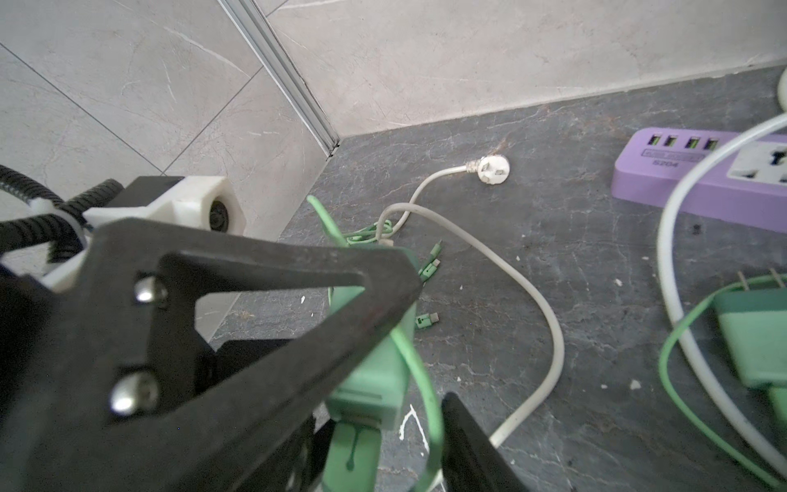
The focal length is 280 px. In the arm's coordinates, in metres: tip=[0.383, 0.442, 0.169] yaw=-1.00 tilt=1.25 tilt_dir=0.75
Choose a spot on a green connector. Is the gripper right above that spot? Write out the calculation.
Green connector: at (353, 451)
Spot straight below the gripper: (476, 460)
Offset right in the image ≈ 0.000 m
Offset up in the image ≈ -0.014 m (as if seen from straight overhead; perspective puts the point's pixel above the landing spot)
Image right, in the arm's axes = (cos(yaw), sin(yaw)) = (cos(-1.00), sin(-1.00)) = (0.540, -0.841)
Image up, in the arm's axes = (-sin(yaw), cos(yaw)) = (0.841, 0.540)
Move = offset right * image right + offset up * image up = 0.000 * (0.540, -0.841) + (-0.014) * (0.841, 0.540) = (-0.012, -0.008) m
Goal = tip + move = (0.383, 0.442) + (-0.012, -0.008) = (0.371, 0.434) m
Length of the move = sqrt((-0.012)^2 + (-0.008)^2) = 0.014 m
Lined up (within 0.02 m)? 0.014 < 0.02, so yes
